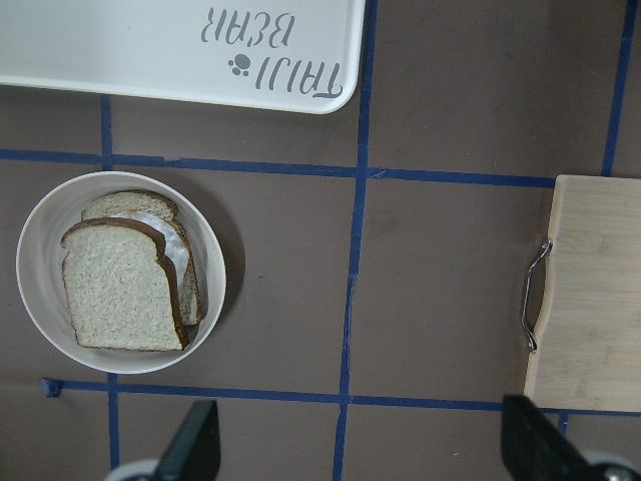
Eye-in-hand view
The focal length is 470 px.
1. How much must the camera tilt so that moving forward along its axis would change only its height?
11°
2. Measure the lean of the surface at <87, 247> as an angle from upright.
78°
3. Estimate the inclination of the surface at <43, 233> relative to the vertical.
45°
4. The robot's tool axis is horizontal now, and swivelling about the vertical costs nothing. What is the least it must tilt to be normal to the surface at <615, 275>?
90°
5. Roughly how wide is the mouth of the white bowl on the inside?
7.5 inches
